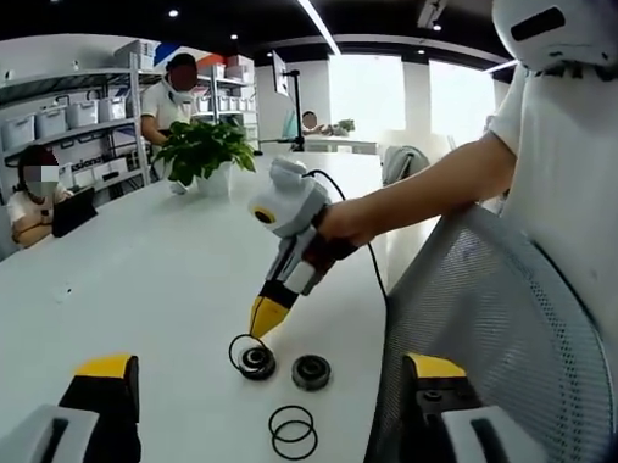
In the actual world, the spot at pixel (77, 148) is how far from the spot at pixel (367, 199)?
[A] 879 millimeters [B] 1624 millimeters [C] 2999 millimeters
[C] 2999 millimeters
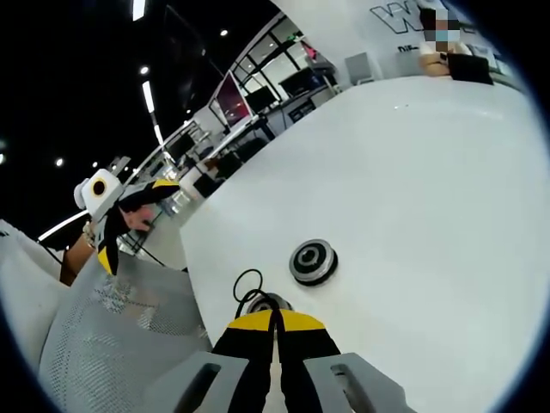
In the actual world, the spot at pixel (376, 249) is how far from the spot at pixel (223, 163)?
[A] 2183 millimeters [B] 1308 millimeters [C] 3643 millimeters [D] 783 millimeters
[C] 3643 millimeters
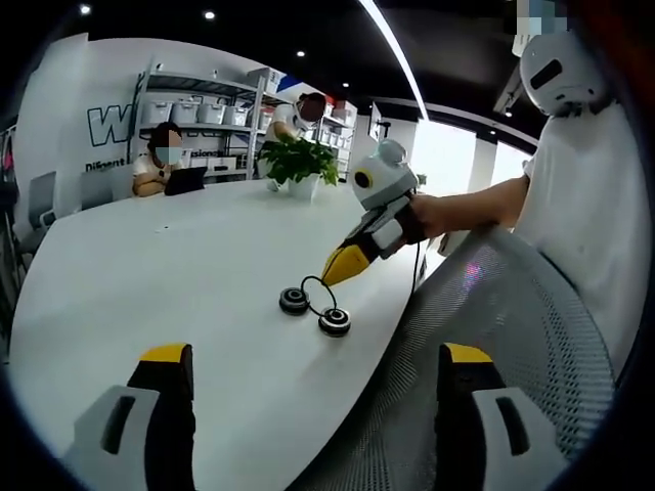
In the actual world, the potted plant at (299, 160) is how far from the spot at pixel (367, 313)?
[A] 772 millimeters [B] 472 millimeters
[A] 772 millimeters
